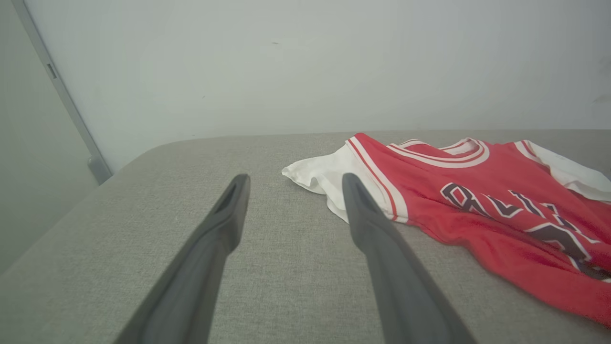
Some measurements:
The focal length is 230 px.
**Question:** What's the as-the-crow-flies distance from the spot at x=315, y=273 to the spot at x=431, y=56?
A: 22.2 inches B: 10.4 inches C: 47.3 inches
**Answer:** A

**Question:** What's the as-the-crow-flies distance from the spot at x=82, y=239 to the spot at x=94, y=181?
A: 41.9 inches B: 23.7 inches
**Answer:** B

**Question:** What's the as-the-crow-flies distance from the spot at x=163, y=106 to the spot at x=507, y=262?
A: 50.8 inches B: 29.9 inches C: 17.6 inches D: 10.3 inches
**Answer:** B

